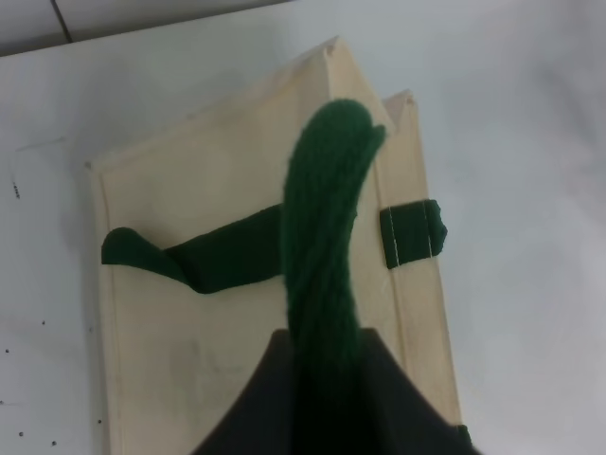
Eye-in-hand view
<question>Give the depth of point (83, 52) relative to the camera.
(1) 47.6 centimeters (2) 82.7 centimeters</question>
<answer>(1) 47.6 centimeters</answer>
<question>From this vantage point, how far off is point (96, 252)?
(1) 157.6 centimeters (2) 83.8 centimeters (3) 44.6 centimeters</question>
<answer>(3) 44.6 centimeters</answer>
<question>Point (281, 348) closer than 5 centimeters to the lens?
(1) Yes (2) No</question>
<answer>(2) No</answer>
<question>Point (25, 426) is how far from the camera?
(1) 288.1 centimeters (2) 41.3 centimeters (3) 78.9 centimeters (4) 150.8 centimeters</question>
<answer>(2) 41.3 centimeters</answer>
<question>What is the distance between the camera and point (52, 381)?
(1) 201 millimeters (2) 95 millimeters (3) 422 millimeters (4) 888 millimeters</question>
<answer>(3) 422 millimeters</answer>
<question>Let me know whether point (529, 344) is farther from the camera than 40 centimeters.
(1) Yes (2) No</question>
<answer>(1) Yes</answer>
